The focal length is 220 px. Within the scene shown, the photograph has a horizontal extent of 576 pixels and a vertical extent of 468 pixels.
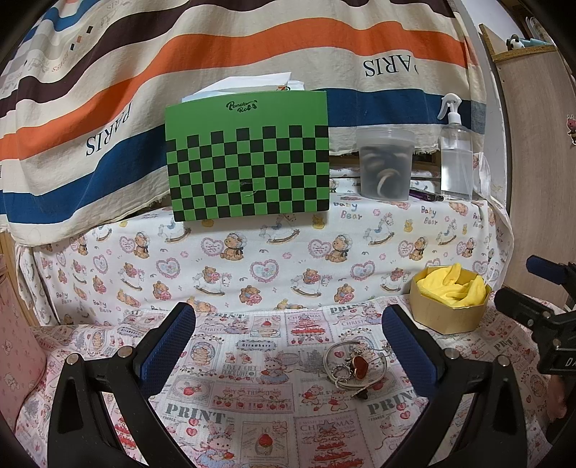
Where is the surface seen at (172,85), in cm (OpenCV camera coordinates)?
(-16.1, -21.8, 22.5)

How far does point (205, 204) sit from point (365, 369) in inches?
9.44

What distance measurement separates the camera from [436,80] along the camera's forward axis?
0.894 feet

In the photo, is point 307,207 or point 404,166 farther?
point 404,166

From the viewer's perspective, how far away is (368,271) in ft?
0.96

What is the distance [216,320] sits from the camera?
0.889 feet

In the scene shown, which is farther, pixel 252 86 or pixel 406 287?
pixel 406 287

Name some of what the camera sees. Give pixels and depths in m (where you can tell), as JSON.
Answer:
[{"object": "cloudy plastic tub", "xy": [385, 164], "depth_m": 0.273}, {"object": "clear spray bottle", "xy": [455, 151]}, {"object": "green checkered tissue box", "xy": [248, 158], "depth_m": 0.211}]

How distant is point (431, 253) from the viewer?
29.8 centimetres

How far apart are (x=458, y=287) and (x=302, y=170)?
0.29 m

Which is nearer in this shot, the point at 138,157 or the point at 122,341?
the point at 122,341

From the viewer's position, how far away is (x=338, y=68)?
26.7 centimetres

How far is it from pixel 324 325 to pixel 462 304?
0.600ft

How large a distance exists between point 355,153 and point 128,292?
44.7cm

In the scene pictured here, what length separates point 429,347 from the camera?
0.203 feet

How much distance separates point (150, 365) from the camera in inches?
2.37

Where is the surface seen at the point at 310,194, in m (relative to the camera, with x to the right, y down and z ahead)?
(0.025, -0.048, 0.231)

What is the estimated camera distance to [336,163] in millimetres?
356
